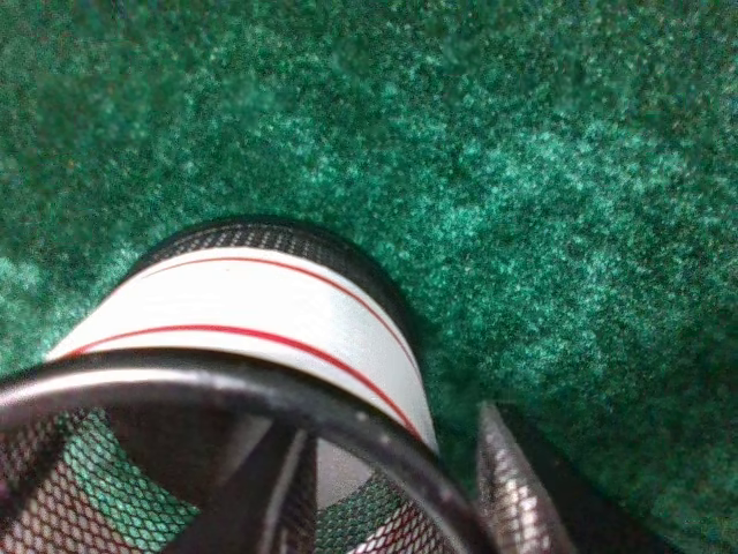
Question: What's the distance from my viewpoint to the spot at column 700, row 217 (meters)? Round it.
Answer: around 0.18m

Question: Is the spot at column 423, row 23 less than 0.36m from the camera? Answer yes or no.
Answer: yes

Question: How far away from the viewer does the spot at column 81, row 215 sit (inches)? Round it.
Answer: around 7in

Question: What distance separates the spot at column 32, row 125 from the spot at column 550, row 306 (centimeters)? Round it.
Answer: around 14cm

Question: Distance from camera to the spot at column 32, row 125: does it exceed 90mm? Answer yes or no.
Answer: yes

